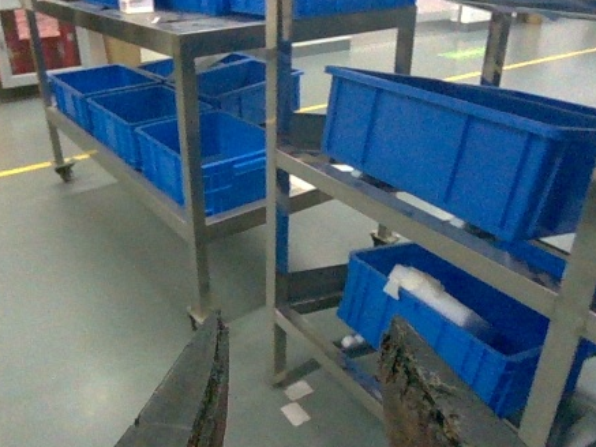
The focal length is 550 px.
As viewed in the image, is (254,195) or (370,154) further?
(254,195)

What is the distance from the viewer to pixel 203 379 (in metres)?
0.080

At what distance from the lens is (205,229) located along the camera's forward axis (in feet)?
4.761

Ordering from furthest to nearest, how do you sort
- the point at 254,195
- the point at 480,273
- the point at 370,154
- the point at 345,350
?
1. the point at 254,195
2. the point at 345,350
3. the point at 370,154
4. the point at 480,273

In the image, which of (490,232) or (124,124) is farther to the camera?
(124,124)

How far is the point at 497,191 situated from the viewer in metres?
0.818

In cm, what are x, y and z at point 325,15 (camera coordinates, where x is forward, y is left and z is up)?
(141.8, -6.9, 54.3)

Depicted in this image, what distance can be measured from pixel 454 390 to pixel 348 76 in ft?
3.204

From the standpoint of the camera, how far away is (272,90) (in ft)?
3.616

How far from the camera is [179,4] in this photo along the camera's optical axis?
5.625 feet

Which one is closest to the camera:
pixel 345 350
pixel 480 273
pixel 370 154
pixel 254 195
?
pixel 480 273

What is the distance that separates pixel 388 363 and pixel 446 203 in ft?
2.712

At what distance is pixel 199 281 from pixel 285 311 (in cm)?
30.5

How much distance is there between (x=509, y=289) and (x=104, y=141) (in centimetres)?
161.9

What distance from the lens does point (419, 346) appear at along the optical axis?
9.2cm

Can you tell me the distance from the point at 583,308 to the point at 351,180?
17.34 inches

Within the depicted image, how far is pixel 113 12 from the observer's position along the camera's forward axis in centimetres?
163.7

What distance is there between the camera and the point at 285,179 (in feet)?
3.921

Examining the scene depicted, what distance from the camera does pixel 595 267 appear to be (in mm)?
666

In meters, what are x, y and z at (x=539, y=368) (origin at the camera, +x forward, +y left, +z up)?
(0.765, -0.321, -0.194)

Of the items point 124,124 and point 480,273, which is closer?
point 480,273

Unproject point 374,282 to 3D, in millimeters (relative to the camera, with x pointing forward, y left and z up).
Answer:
(1208, -162, -128)

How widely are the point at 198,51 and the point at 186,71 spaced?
5.6cm
